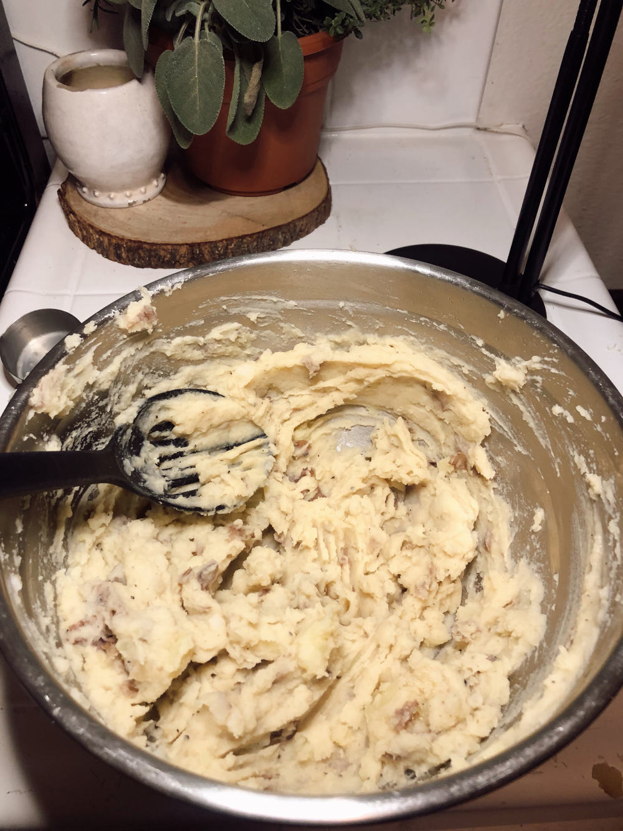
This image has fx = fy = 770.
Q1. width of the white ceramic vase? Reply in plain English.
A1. Probably around 95 millimetres.

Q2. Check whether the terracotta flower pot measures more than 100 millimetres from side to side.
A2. yes

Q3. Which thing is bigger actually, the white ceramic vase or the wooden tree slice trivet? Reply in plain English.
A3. Probably the wooden tree slice trivet.

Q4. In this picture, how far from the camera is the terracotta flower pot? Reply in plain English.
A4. Its depth is about 659 millimetres.

